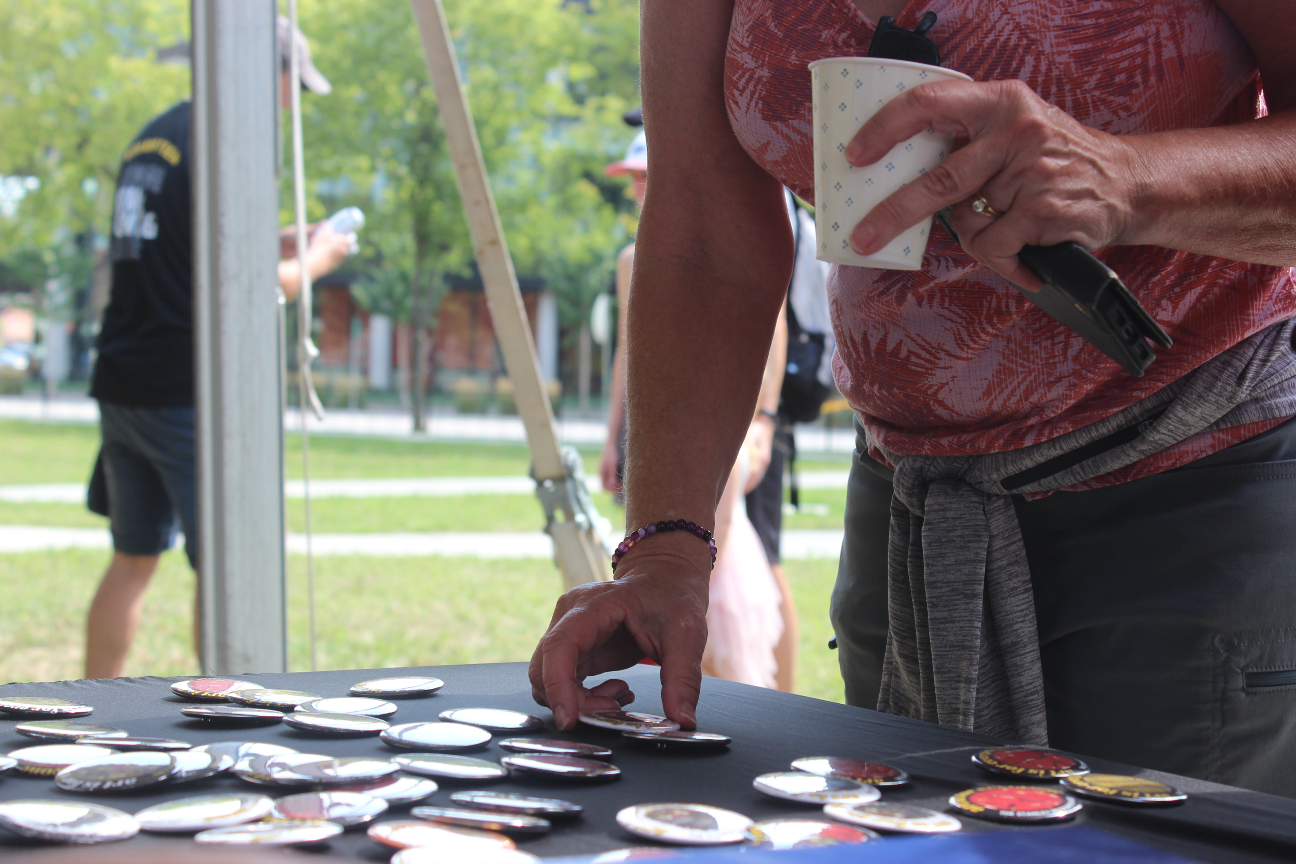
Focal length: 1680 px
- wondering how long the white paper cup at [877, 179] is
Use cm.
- 9.7 centimeters.
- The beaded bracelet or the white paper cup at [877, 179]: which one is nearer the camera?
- The white paper cup.
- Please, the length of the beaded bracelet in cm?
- 5.7 centimeters.
